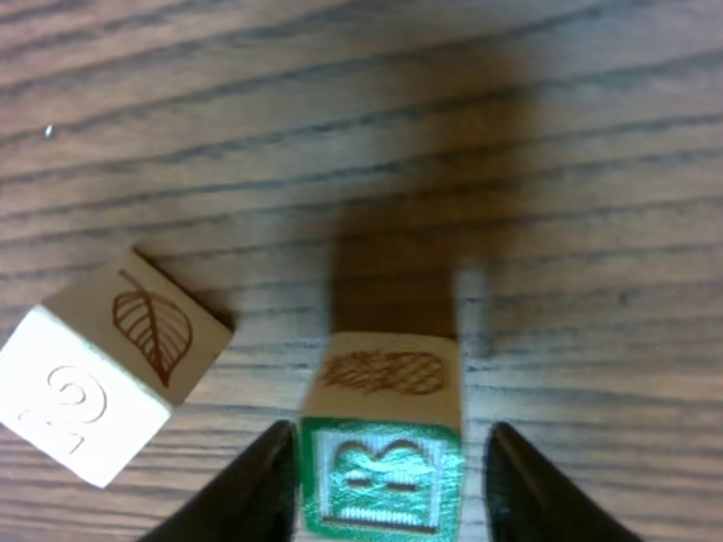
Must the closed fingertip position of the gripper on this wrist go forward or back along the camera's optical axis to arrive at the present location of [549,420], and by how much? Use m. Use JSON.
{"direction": "forward", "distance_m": 0.017}

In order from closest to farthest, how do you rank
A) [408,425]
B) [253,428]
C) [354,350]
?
[408,425] < [354,350] < [253,428]

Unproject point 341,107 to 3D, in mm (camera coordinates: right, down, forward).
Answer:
(-4, -31, 93)

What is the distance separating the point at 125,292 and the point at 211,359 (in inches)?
0.85

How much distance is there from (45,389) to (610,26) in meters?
0.118

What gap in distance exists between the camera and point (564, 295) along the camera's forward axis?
3.94 inches

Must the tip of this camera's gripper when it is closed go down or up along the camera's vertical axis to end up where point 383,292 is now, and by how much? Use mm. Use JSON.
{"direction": "up", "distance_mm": 30}

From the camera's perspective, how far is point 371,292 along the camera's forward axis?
0.350ft

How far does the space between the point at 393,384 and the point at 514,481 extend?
27 mm

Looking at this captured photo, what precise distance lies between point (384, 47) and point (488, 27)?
1.9 cm

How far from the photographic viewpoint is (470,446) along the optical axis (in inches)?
4.66

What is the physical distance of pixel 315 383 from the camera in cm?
9.2

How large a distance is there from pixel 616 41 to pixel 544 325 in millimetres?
56

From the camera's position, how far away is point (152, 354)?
9.5cm

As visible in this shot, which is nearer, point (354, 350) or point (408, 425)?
point (408, 425)

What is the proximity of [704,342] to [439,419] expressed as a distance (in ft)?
0.206

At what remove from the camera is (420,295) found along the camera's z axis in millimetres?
105

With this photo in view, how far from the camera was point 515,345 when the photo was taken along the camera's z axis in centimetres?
10.6

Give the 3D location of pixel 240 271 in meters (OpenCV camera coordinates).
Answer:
(-0.027, 0.000, 0.110)

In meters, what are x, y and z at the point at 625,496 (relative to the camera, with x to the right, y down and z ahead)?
(0.066, 0.056, 0.117)

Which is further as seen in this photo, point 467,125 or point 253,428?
point 253,428

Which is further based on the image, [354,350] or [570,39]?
[354,350]

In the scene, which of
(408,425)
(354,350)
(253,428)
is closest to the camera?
(408,425)

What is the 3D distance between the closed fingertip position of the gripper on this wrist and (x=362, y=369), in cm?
1.6

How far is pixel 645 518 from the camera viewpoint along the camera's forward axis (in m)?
0.119

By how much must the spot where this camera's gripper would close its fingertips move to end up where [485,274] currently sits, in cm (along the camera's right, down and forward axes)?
(2.1, -3.4, 0.6)

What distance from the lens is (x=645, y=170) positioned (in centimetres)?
8.8
